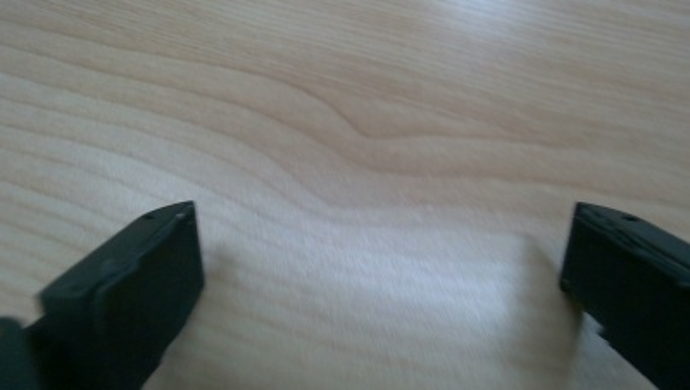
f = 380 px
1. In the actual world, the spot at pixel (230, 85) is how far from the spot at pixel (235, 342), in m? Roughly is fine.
0.08
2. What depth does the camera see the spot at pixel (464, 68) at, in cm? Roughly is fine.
13
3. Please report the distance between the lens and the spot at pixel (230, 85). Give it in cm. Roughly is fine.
13
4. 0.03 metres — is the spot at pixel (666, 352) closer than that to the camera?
Nope
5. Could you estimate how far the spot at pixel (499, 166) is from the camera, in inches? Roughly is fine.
4
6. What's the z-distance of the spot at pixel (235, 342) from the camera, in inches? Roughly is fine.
4
